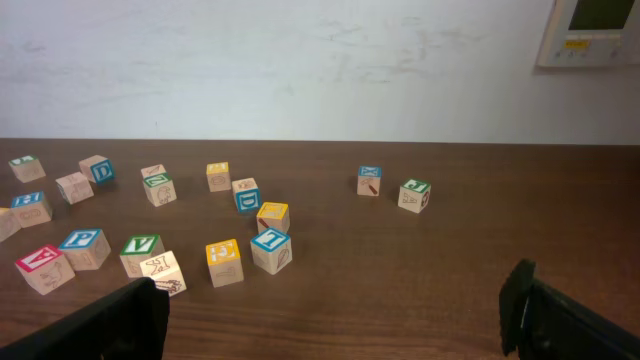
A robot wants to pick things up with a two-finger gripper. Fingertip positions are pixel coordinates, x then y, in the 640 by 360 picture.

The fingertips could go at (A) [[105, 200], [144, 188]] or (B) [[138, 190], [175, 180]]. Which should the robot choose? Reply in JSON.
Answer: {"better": "B", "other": "finger_hits_object"}

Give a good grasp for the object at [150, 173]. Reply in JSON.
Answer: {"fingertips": [[138, 196], [177, 184]]}

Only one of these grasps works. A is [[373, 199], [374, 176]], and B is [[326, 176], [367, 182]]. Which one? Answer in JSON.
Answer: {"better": "A", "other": "finger_hits_object"}

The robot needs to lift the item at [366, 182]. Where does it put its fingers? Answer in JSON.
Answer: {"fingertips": [[344, 183], [394, 190]]}

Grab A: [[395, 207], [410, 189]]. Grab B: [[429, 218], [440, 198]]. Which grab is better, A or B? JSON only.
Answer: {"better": "A", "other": "slips"}

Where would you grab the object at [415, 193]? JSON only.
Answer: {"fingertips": [[391, 197], [435, 204]]}

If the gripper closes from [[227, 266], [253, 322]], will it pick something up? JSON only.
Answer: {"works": false, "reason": "finger_hits_object"}

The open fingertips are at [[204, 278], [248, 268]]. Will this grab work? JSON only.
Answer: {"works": true}

